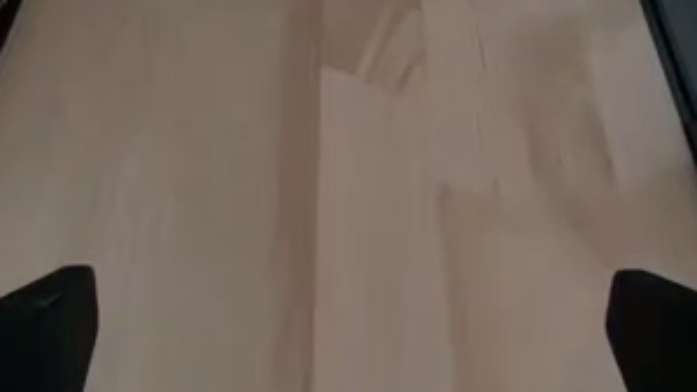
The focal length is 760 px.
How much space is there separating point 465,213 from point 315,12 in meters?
0.093

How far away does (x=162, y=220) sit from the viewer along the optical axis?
20.5 centimetres

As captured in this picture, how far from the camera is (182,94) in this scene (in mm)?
231

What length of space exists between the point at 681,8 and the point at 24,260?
391mm

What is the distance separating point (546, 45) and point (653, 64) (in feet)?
0.259

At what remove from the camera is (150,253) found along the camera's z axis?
0.650 ft

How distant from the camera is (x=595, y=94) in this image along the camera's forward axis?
1.153ft

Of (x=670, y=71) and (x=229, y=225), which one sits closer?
(x=229, y=225)

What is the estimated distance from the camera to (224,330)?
0.198m

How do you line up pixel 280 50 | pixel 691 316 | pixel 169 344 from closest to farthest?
pixel 691 316
pixel 169 344
pixel 280 50

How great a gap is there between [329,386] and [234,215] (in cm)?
5.5

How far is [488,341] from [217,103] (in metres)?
0.113

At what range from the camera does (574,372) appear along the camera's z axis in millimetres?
254

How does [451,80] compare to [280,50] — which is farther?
[451,80]

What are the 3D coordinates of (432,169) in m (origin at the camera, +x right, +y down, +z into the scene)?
(0.029, -0.010, 0.271)

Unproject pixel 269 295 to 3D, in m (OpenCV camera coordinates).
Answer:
(-0.023, 0.027, 0.211)

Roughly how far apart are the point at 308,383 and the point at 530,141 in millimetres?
151

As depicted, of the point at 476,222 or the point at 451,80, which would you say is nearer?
the point at 476,222

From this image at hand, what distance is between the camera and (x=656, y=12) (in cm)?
42.4

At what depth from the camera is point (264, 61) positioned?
0.256m

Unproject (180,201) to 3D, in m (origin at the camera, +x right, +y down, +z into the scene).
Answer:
(-0.048, 0.002, 0.211)

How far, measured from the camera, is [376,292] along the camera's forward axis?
231 millimetres

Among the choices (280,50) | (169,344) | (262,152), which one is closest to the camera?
(169,344)
